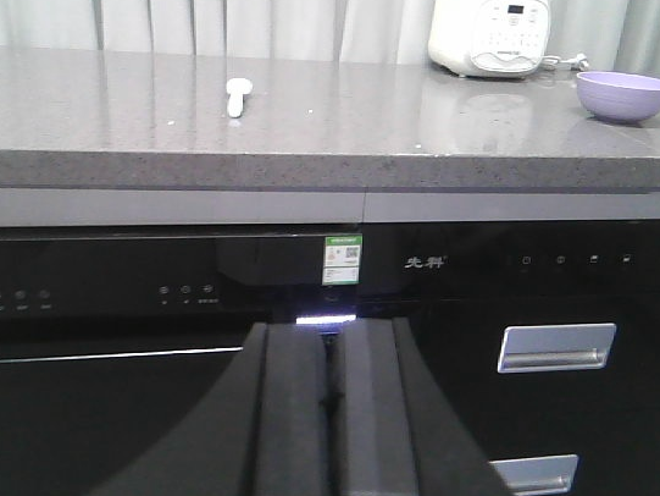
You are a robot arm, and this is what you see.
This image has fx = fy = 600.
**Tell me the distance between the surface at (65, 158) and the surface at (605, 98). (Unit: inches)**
I'd say 27.8 in.

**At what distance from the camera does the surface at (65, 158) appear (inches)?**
Roughly 24.5 in.

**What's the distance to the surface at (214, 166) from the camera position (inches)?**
25.6 in or so.

